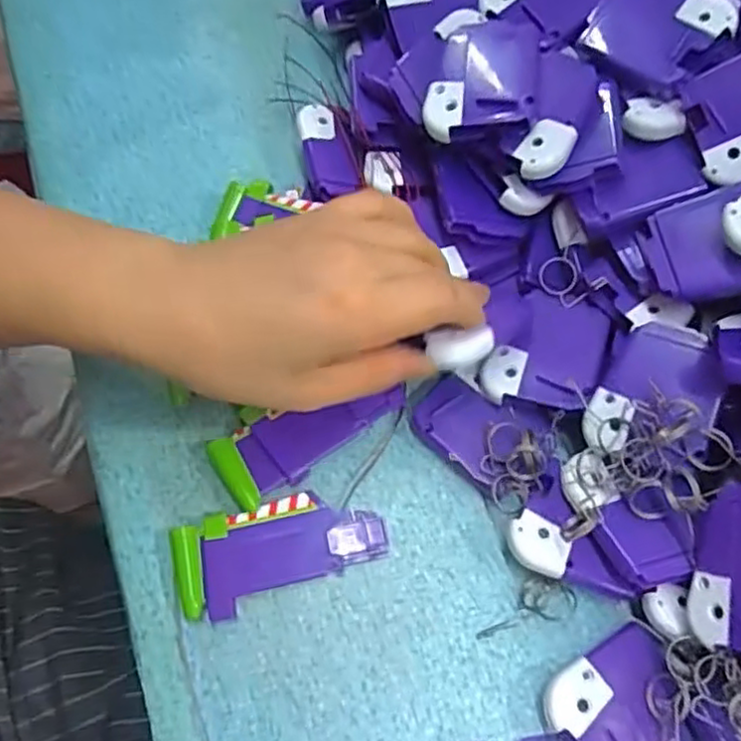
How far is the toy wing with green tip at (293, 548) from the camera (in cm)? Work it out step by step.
Edges: (175, 593), (379, 515)
Physical size ~ 9.6 cm
Size in pixels = sqrt((379 - 175)**2 + (593 - 515)**2) = 218 px
Focal length ~ 690 px
Depth = focal length * physical size / size in pixels = 690 * 9.6 / 218 = 30.4 cm
